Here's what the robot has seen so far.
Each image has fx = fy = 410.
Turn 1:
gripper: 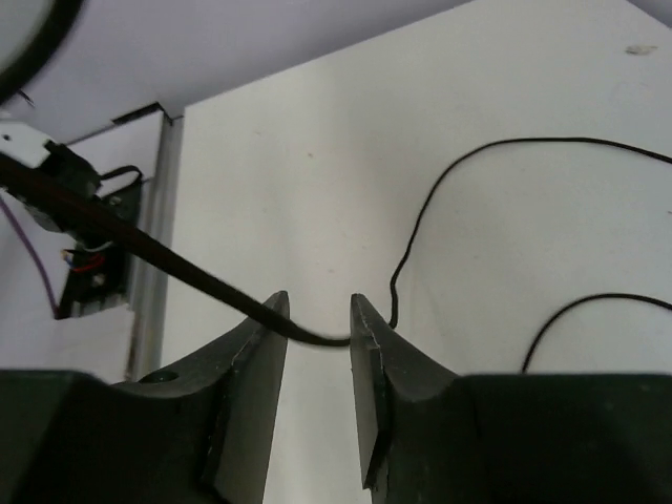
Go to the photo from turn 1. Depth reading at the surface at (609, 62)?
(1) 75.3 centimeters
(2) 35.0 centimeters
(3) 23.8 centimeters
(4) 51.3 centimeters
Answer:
(4)
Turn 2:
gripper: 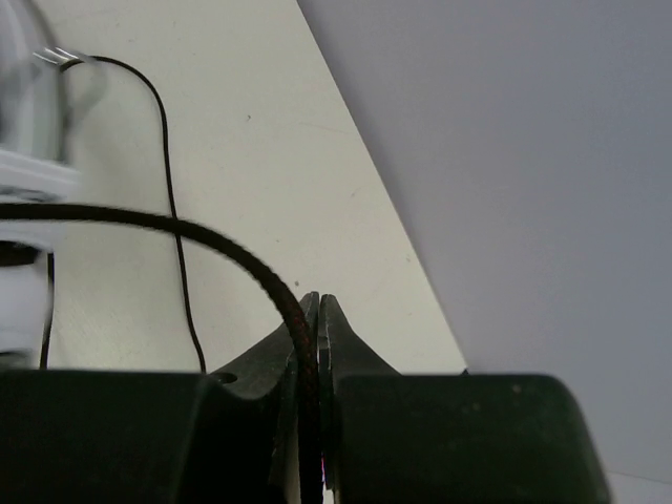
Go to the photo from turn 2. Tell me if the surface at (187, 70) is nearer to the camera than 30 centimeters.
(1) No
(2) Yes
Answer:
(1)
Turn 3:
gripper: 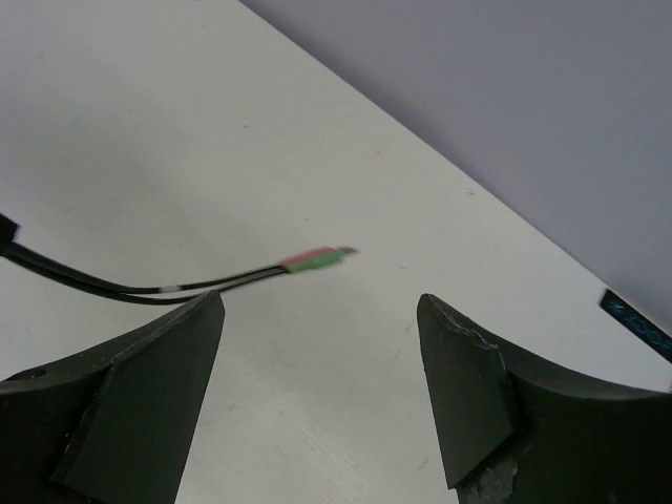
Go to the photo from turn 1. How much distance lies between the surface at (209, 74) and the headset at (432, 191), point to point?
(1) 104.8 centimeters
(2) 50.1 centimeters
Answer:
(2)
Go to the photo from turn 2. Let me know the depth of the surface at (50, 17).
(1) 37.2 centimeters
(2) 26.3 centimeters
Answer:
(1)
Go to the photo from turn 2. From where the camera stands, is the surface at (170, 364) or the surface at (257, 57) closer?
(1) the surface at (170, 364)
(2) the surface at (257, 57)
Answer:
(1)
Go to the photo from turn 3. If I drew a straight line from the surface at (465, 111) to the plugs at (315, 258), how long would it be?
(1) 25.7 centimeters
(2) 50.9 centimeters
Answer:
(1)
